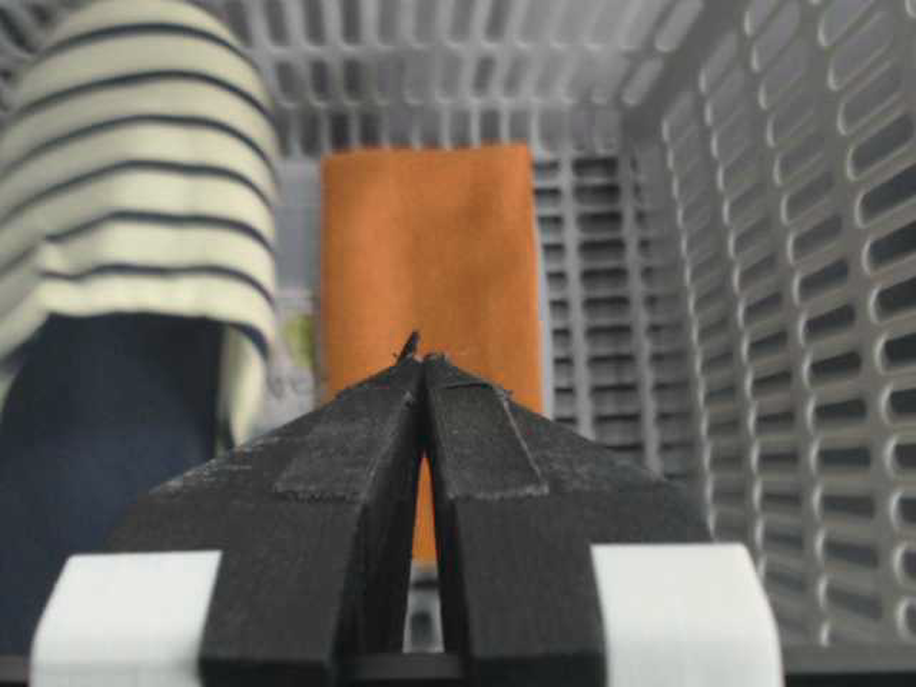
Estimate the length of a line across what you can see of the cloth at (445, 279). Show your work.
Actual size: about 8.0 cm
Edges: (321, 283), (537, 277)
Apparent size = sqrt((537 - 321)^2 + (283 - 277)^2) = 216 px
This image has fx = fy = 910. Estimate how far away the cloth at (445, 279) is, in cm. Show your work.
Depth = focal length * actual size / apparent size = 910 * 8.0 / 216 = 33.7 cm
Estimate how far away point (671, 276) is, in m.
0.412
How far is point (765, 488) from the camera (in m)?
0.340
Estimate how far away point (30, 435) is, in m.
0.285
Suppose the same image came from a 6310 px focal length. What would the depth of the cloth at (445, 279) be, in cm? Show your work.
Depth = focal length * actual size / apparent size = 6310 * 8.0 / 216 = 233.7 cm
